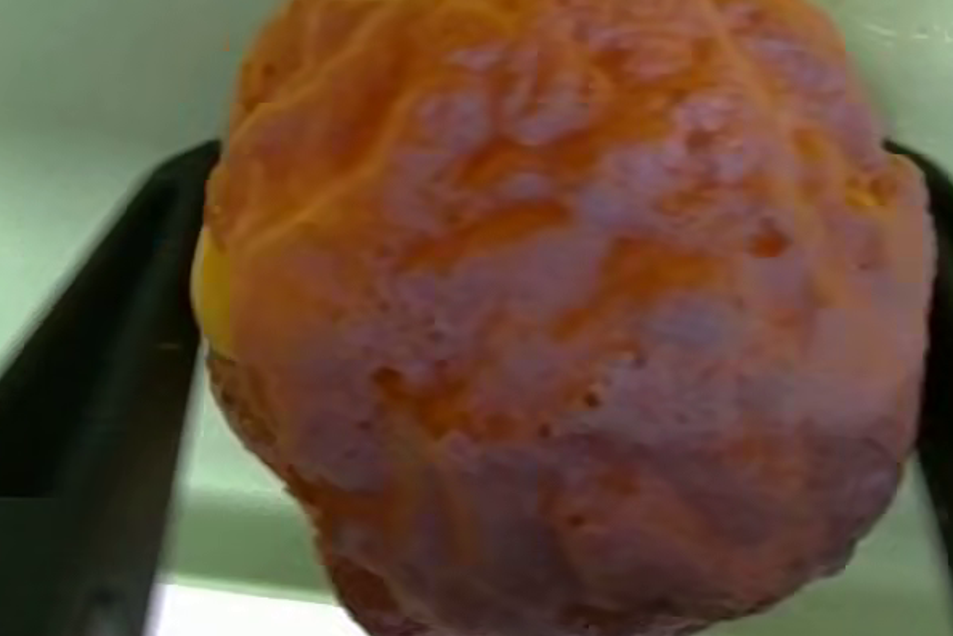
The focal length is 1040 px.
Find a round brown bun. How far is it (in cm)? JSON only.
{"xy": [565, 283], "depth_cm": 7.2}
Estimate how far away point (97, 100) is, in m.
0.127
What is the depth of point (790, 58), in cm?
8.2
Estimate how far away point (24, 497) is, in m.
0.073
